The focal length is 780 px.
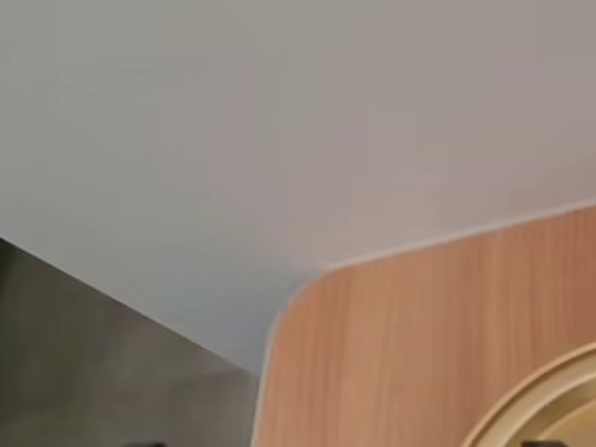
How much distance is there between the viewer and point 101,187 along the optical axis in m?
0.433

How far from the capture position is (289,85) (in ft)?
1.144

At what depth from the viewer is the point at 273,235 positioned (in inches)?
17.94

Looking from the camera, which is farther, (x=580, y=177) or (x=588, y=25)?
(x=580, y=177)

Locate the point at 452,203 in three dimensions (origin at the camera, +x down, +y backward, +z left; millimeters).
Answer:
(-11, -407, -82)

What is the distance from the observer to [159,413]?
157.5cm

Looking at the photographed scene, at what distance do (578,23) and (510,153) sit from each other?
0.083m

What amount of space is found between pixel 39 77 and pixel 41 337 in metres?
1.766

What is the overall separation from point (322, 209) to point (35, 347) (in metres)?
1.731

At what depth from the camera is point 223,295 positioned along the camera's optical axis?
1.715 ft

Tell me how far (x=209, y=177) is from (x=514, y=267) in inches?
6.48

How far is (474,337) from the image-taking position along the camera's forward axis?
0.393 m

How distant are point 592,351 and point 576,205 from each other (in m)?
0.136

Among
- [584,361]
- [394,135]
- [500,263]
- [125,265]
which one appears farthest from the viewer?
[125,265]

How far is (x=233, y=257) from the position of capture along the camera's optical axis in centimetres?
48.1

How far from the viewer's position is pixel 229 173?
0.411 meters

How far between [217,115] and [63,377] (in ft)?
5.316

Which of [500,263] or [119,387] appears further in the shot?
[119,387]

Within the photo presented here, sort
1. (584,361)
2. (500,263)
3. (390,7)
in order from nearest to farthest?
1. (584,361)
2. (390,7)
3. (500,263)

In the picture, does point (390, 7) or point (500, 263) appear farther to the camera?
point (500, 263)

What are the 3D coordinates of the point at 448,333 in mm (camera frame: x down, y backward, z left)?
(58, -405, -79)

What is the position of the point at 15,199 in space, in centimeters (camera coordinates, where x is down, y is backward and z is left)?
(-1.2, -45.2, 15.0)

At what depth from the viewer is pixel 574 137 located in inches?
13.75
